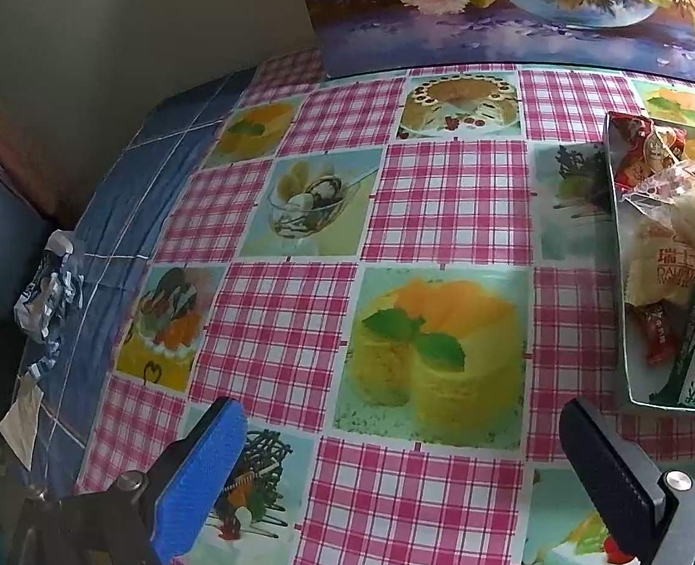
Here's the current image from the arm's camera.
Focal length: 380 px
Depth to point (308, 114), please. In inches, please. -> 15.9 inches.
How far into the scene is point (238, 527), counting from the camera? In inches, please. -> 8.2 inches.
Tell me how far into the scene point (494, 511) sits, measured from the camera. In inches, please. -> 6.5 inches.
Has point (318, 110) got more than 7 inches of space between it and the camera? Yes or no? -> Yes.
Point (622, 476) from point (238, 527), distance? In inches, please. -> 9.2 inches.
